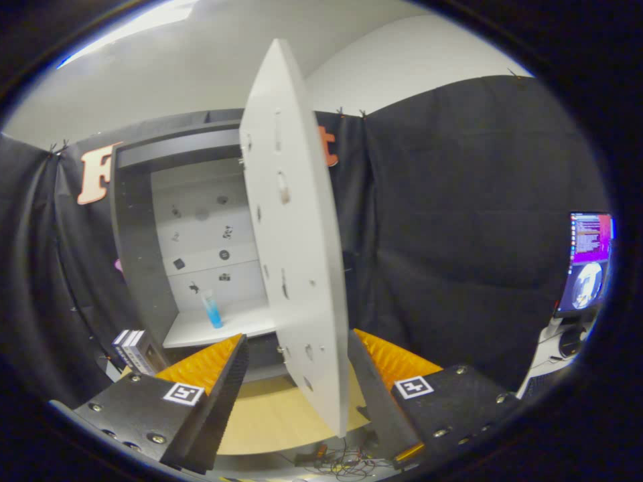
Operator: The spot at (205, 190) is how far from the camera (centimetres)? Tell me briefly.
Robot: The spot at (205, 190) sits 67.5 cm from the camera.
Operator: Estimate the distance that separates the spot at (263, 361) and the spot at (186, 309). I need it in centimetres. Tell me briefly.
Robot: Measured point to point, the spot at (263, 361) and the spot at (186, 309) are 34.8 cm apart.
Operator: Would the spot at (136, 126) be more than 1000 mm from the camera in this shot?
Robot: No.
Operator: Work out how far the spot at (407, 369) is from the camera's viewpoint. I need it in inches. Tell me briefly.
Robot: The spot at (407, 369) lies at roughly 3.4 in from the camera.
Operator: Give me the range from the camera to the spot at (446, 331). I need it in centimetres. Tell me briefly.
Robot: The spot at (446, 331) lies at roughly 81.5 cm from the camera.
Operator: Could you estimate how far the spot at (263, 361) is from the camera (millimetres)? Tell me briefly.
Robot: The camera sees the spot at (263, 361) at a depth of 559 mm.
